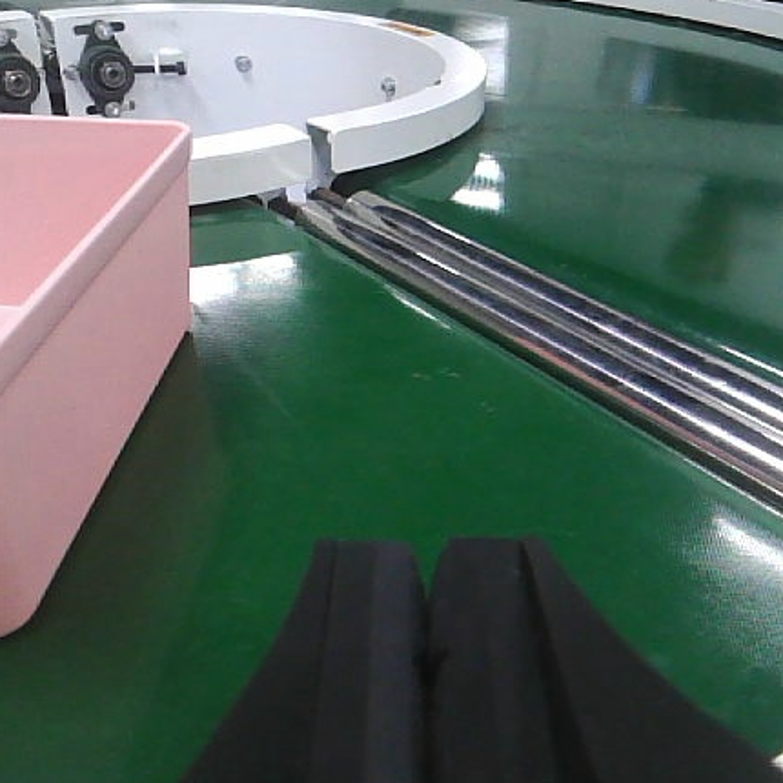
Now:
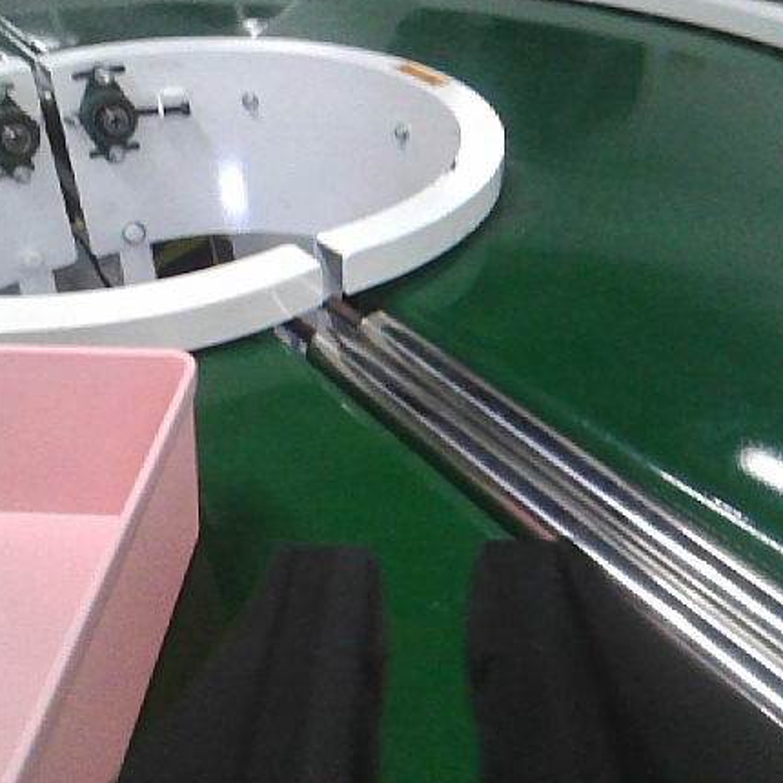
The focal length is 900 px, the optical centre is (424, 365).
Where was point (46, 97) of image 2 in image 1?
[47, 52]
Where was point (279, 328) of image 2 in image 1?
[266, 205]
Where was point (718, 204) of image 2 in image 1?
[690, 129]
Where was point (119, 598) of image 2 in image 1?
[116, 279]
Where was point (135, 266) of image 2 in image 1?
hidden
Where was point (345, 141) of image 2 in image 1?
[334, 100]
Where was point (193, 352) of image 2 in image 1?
[186, 214]
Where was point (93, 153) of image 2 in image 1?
[90, 109]
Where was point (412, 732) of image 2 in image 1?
[393, 461]
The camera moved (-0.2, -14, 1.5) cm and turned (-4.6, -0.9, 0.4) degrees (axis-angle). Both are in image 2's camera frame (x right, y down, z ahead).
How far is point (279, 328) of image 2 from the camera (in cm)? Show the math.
In image 1: (266, 205)
Lens distortion: small
With the camera's turn undone = (266, 205) rotated by (4.6, 0.9, -0.4) degrees = (276, 131)
Disparity in y = 131 - 328 = -197 px
Pixels from centre = 131 - 365 = -234 px
Depth = (focal length * move down - pixels from centre * move ahead) / disparity = (900 * (-14) - (-234) * 1.5) / (-197) = (-12600 - (-351)) / (-197) = -12249 / (-197) = 62.2 cm
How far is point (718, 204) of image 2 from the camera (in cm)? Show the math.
In image 1: (690, 129)
Lens distortion: small
With the camera's turn undone = (690, 129) rotated by (4.6, 0.9, -0.4) degrees = (710, 47)
Disparity in y = 47 - 204 = -157 px
Pixels from centre = 47 - 365 = -318 px
Depth = (focal length * move down - pixels from centre * move ahead) / disparity = (900 * (-14) - (-318) * 1.5) / (-157) = (-12600 - (-477)) / (-157) = -12123 / (-157) = 77.2 cm
